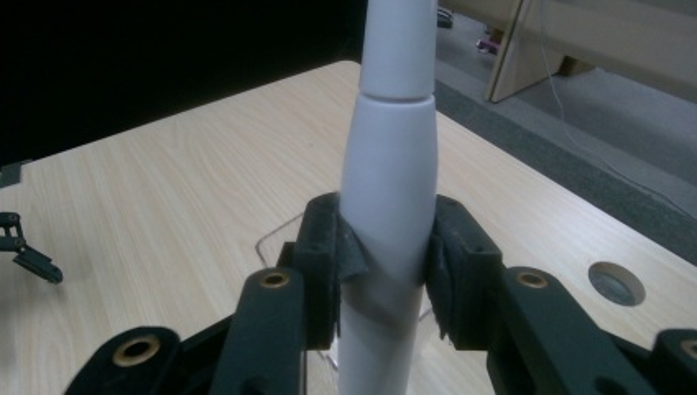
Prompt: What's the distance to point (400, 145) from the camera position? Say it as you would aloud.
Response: eight centimetres

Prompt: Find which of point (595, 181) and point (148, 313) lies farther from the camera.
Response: point (595, 181)

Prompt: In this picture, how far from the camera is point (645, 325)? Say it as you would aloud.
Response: thirty-three centimetres

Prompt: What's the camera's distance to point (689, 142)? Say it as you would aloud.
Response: one hundred sixty-nine centimetres

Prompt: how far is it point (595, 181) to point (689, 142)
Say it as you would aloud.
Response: sixty-three centimetres

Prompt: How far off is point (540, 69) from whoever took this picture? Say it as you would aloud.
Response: one hundred ninety-four centimetres

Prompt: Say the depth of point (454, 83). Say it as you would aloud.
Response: two hundred nine centimetres

